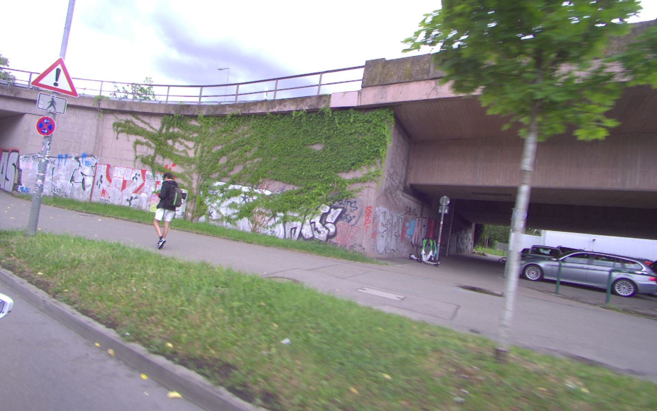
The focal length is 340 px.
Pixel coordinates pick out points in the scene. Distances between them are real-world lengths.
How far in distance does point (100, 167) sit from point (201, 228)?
31.2 ft

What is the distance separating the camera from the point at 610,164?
484 inches

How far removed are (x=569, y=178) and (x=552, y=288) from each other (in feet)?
13.7

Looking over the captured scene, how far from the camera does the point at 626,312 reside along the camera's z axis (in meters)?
8.61

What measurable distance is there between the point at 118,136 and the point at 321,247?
1344cm

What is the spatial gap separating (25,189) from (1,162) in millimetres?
4868

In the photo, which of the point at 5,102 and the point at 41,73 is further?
the point at 5,102

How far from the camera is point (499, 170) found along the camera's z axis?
45.9 ft

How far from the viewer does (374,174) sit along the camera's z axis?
12699 mm

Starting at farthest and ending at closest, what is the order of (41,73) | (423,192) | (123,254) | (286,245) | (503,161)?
(423,192), (503,161), (286,245), (41,73), (123,254)

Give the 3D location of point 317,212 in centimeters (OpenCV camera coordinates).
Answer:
(-50, -8, 1373)

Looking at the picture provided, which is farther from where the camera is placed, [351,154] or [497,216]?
[497,216]

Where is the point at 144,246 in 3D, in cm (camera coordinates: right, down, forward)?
(-485, 79, 886)

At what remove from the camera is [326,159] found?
13.7 m

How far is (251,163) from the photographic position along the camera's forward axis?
616 inches

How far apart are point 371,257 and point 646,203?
11675 mm

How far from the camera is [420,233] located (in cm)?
1861

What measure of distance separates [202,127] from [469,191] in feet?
44.1

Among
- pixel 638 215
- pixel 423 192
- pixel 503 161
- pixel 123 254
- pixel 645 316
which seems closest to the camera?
pixel 123 254

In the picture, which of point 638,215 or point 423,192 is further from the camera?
point 638,215

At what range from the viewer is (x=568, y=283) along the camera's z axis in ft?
45.7

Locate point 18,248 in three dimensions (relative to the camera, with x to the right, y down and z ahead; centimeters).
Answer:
(-540, 57, 586)

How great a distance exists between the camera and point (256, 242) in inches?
484
